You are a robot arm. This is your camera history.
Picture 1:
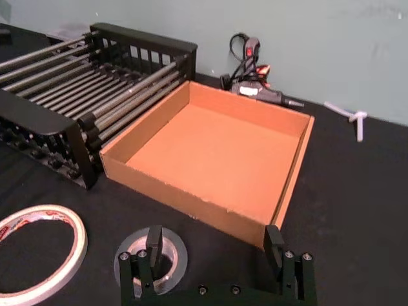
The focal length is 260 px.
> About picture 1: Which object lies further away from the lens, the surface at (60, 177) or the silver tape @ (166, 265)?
The surface at (60, 177)
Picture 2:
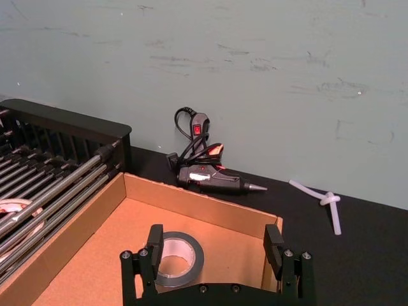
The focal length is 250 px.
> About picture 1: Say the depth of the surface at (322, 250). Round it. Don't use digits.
Twenty-four centimetres
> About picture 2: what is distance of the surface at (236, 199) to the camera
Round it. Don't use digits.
Thirty-five centimetres
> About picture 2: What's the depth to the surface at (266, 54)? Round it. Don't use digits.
Thirty centimetres
